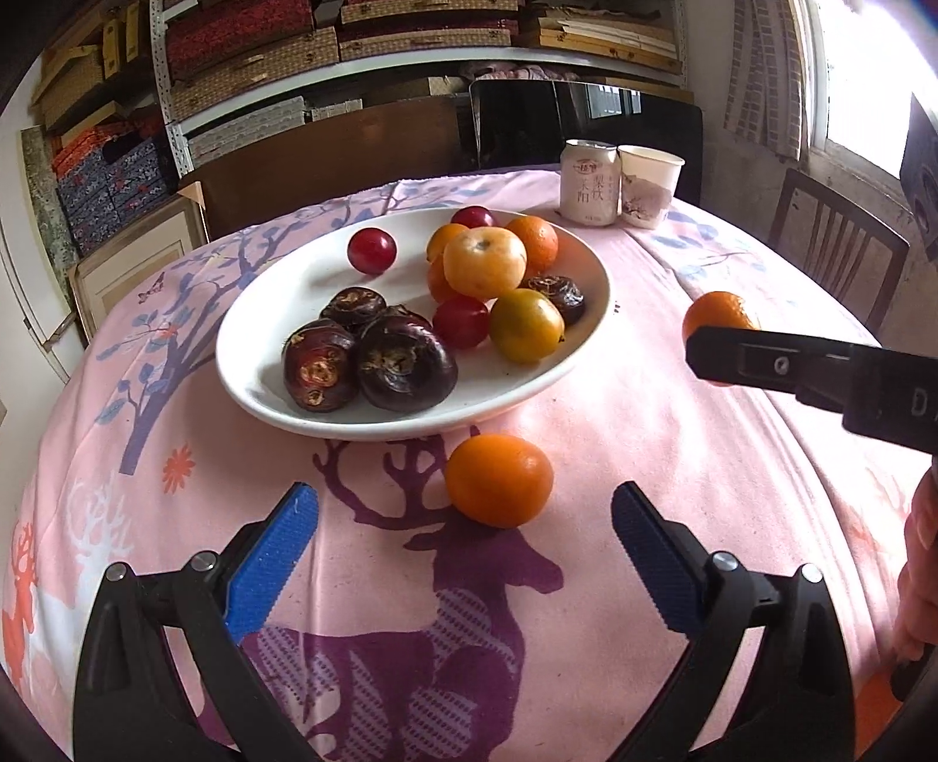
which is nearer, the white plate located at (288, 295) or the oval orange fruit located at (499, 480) I'd say the oval orange fruit.
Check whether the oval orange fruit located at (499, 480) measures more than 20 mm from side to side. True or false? true
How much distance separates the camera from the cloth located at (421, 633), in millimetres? I'd estimate 109 mm.
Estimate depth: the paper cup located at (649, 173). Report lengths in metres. Maybe 0.281 m.
